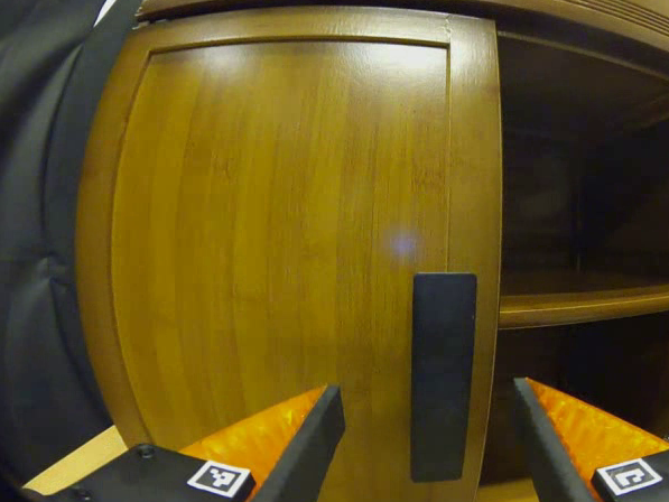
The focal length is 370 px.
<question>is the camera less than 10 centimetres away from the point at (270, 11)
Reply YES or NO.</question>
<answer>NO</answer>
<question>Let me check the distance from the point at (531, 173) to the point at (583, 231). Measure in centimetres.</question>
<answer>13.8</answer>
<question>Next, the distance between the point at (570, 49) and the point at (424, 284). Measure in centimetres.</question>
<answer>22.3</answer>
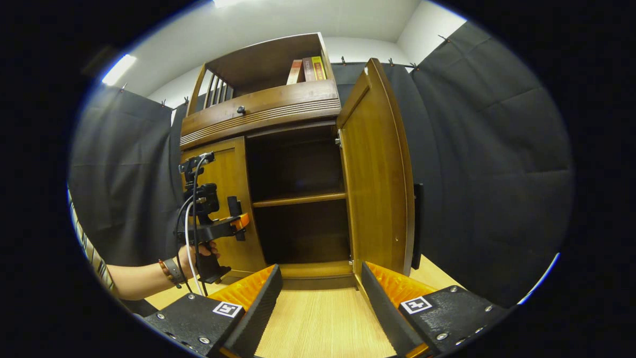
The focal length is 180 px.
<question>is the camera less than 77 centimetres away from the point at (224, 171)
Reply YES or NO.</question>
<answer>YES</answer>
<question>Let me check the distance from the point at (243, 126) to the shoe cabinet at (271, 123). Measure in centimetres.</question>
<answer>8.9</answer>
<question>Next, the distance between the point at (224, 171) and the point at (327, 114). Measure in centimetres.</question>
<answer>35.8</answer>
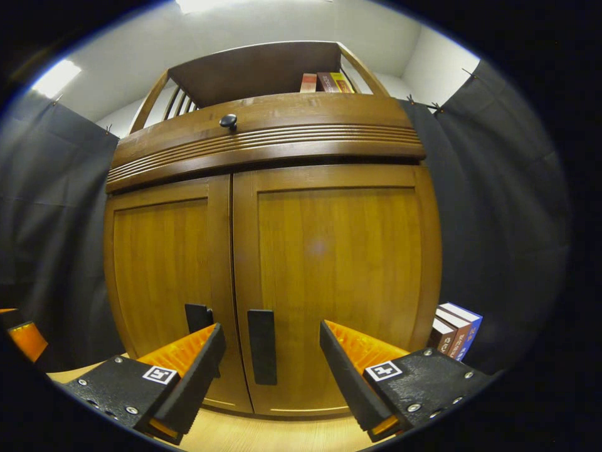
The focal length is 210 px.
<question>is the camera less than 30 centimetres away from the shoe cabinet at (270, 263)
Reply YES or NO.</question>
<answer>YES</answer>
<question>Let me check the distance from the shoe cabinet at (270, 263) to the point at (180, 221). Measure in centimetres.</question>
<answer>14.6</answer>
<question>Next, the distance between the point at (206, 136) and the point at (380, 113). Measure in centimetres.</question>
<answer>28.3</answer>
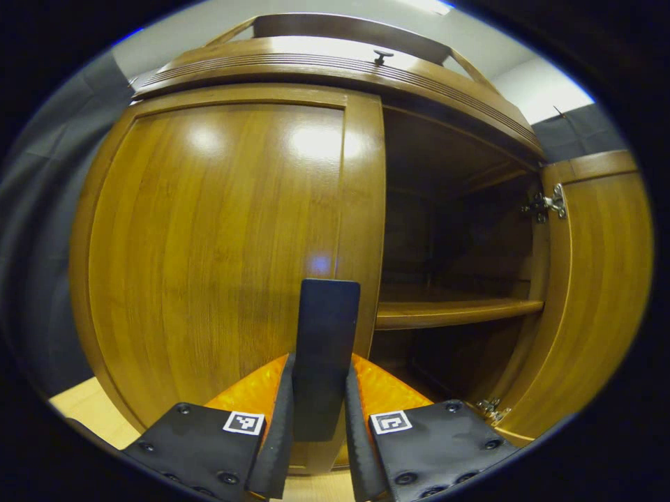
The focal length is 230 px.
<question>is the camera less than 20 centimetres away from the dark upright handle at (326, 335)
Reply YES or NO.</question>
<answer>YES</answer>
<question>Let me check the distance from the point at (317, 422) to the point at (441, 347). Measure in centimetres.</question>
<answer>41.0</answer>
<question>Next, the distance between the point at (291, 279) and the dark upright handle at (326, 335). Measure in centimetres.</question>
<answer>5.1</answer>
